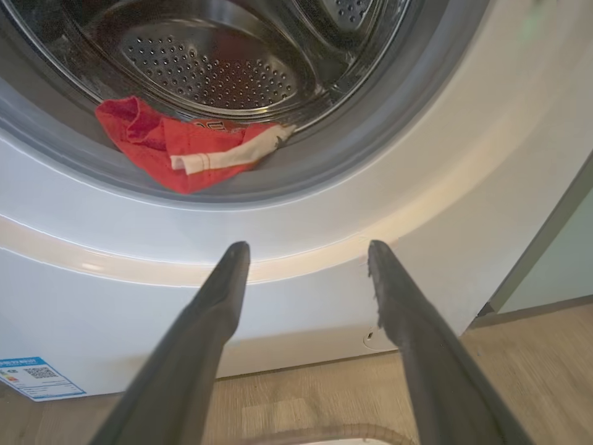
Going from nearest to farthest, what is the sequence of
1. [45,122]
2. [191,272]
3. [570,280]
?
[45,122], [191,272], [570,280]

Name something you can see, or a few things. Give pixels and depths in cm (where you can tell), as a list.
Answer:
- drum (215,68)
- grey seal (357,136): 22.4 cm
- red-and-white garment (183,155): 23.3 cm
- blue sticker (29,377): 36.9 cm

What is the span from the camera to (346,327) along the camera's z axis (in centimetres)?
37.5

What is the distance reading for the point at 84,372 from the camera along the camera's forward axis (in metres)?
0.373

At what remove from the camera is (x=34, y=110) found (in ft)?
0.615

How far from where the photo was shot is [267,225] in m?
0.271

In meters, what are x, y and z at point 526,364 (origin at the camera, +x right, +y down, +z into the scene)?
(0.366, 0.228, 0.456)

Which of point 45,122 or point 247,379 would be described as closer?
point 45,122

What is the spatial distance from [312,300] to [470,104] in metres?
0.232

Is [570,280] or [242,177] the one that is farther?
[570,280]

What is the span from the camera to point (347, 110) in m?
0.231

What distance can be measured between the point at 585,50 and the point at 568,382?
49.9 cm

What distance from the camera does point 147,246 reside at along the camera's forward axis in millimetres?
267

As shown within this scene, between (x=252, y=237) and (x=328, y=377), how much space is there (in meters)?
0.295

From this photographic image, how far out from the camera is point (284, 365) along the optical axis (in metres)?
0.429

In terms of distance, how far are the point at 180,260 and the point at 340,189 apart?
15.6 centimetres

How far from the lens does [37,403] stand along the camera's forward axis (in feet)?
1.452

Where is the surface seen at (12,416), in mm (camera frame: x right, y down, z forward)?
(-396, 271, 429)
